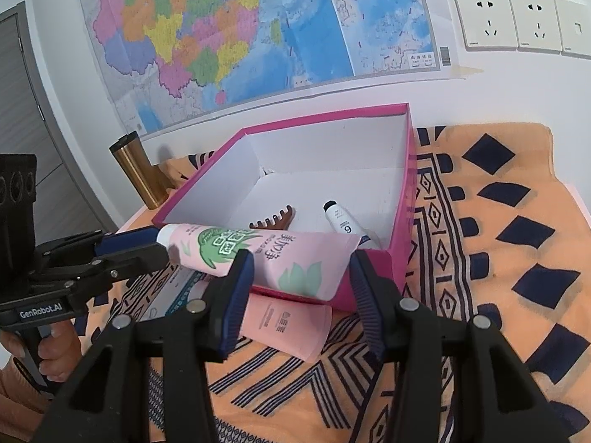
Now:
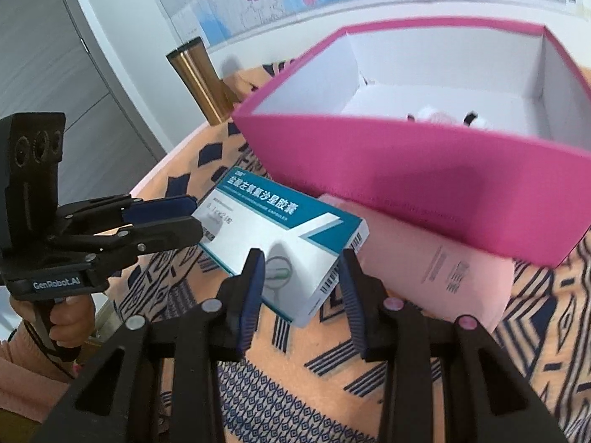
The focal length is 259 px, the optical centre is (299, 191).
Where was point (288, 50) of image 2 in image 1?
[206, 143]
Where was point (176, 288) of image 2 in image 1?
hidden
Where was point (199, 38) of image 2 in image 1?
[135, 132]
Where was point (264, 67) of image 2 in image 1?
[189, 157]
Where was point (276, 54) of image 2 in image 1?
[198, 146]
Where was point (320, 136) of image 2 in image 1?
hidden
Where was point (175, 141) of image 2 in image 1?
[124, 217]
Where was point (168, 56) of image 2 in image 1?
[111, 149]
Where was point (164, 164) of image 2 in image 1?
hidden
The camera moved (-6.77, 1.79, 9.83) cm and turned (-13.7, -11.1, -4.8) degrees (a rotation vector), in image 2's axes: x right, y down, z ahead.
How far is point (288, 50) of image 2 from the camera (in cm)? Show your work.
Same point in image 1: (206, 143)
Lens distortion: too large to triangulate
Depth ≈ 47.2 cm
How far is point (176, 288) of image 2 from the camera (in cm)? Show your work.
Same point in image 1: hidden, so can't triangulate
Depth ≈ 23.6 cm
